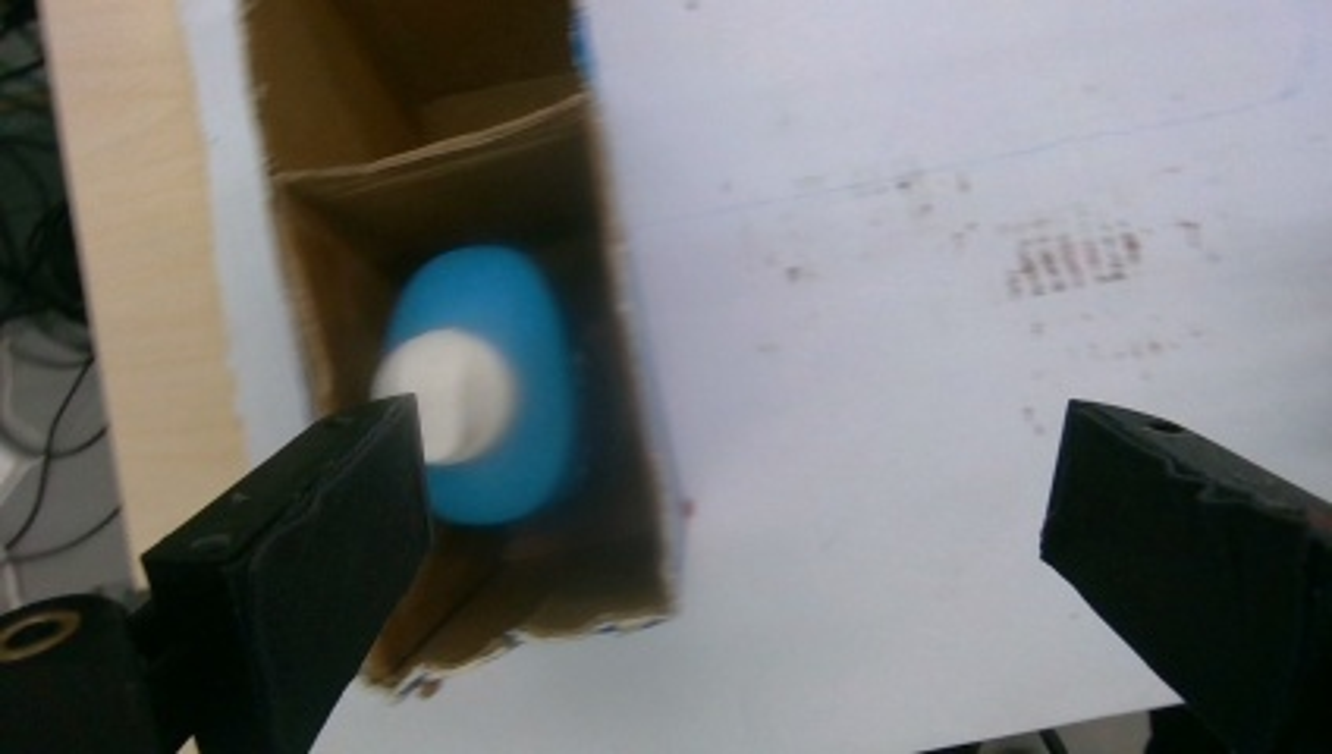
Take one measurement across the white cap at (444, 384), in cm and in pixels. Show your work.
Real size ≈ 3.2 cm
Edge pixels: (410, 341), (492, 444)
Size in the image = sqrt((492 - 410)^2 + (444 - 341)^2) = 132 px
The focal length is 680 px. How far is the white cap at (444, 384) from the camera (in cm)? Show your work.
Distance from the camera = focal length * real size / size in the image = 680 * 3.2 / 132 = 16.5 cm
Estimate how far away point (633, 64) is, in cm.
36.8
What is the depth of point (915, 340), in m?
0.36
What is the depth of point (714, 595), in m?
0.36
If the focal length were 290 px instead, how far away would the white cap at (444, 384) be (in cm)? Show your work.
Distance from the camera = focal length * real size / size in the image = 290 * 3.2 / 132 = 7.0 cm
